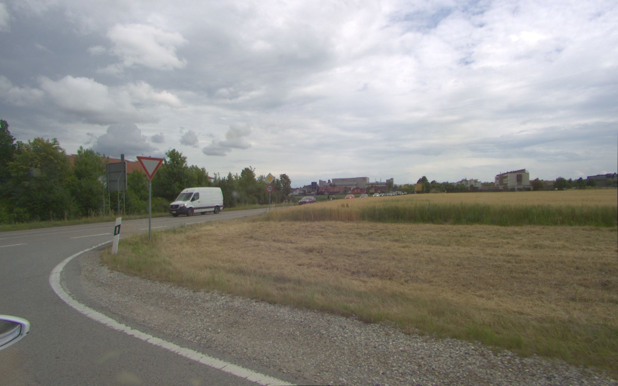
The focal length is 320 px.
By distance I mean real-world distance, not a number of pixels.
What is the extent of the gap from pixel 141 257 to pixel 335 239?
6158 mm

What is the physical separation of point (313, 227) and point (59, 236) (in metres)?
10.4

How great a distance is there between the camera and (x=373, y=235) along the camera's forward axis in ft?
39.9

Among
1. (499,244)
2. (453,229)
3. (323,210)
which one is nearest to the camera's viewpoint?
(499,244)

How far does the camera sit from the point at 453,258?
7.90 m

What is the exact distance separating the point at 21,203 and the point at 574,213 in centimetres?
4144

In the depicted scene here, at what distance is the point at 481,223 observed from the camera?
15.3m

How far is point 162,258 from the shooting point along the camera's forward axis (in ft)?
25.5

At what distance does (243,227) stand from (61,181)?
2640 centimetres

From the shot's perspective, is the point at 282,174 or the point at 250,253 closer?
the point at 250,253

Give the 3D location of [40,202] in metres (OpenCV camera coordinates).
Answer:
(-23.11, 0.33, 27.16)

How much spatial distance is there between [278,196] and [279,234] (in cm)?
5395

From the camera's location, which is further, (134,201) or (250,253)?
(134,201)

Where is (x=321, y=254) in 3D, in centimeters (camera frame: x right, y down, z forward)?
(31, 145, 853)

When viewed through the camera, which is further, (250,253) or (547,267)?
(250,253)

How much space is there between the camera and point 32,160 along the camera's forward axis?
28687 millimetres

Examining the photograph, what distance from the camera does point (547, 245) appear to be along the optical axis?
942 centimetres

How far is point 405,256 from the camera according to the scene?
8.06m

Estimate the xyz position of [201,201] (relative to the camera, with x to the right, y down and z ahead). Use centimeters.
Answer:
(-1029, 26, 3001)

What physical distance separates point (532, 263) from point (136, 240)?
35.2 ft

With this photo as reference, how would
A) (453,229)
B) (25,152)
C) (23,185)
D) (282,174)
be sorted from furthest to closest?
1. (282,174)
2. (25,152)
3. (23,185)
4. (453,229)

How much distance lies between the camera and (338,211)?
724 inches

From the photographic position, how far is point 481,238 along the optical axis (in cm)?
1120
